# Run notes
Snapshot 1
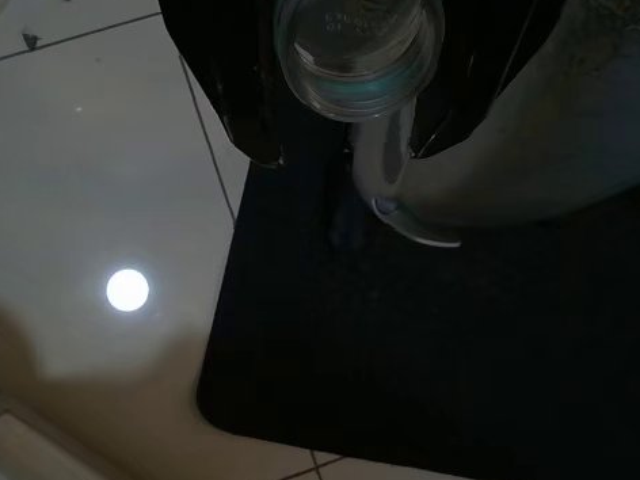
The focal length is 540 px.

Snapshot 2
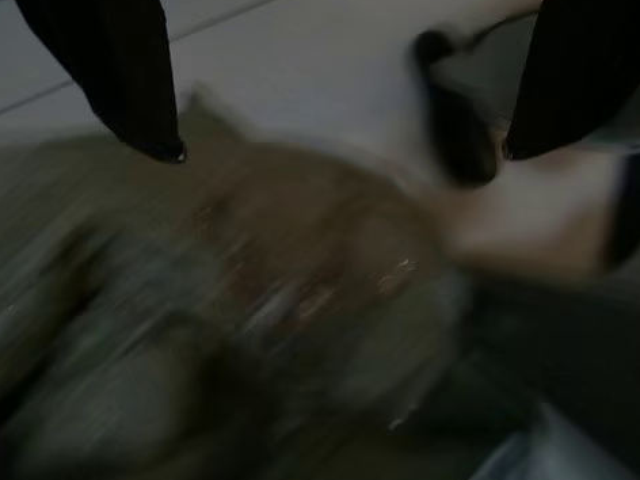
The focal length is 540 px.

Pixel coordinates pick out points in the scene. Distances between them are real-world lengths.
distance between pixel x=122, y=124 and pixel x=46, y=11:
3 cm
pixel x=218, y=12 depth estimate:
64 cm
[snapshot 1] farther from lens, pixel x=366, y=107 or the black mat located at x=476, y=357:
The black mat located at x=476, y=357
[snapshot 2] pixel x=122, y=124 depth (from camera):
9 cm
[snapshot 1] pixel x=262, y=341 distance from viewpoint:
65 cm
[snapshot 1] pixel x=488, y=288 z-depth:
68 cm
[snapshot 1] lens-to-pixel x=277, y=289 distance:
65 cm
